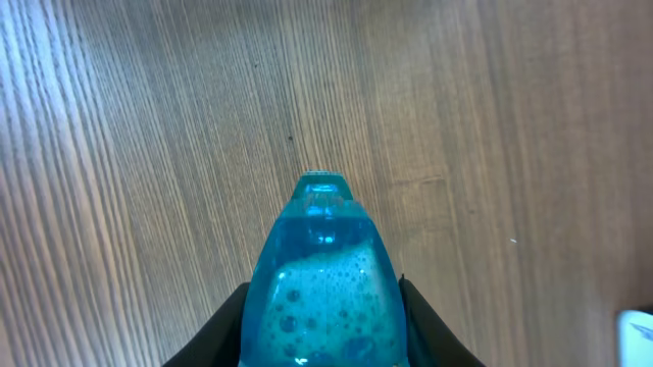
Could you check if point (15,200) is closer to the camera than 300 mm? yes
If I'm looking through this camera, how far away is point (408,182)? 238 mm
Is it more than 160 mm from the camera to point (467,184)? yes
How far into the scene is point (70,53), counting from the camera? 205 mm
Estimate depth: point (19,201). 213 mm
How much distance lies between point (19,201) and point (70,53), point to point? 102 mm
